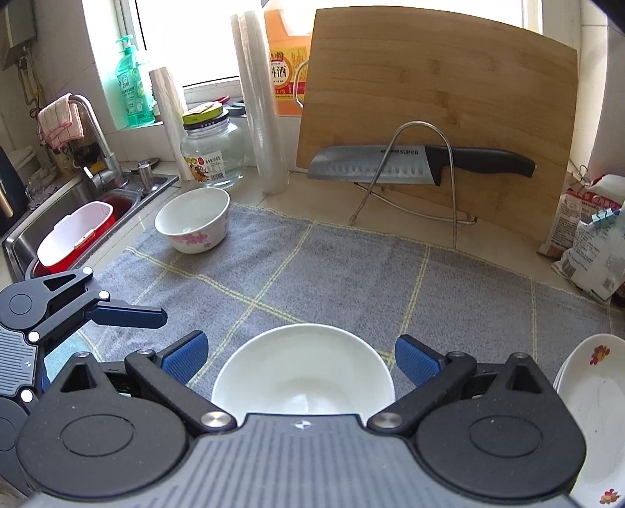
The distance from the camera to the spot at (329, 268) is 32.7 cm.
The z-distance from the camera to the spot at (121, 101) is 60.5 cm.
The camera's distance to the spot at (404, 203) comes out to 39.7 cm.
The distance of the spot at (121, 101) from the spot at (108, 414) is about 88.5 cm.
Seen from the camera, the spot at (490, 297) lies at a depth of 26.8 cm.
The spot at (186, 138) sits 43.4 cm from the camera.
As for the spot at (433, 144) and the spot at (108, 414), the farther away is the spot at (433, 144).
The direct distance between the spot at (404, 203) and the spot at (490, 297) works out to 18.9 cm.
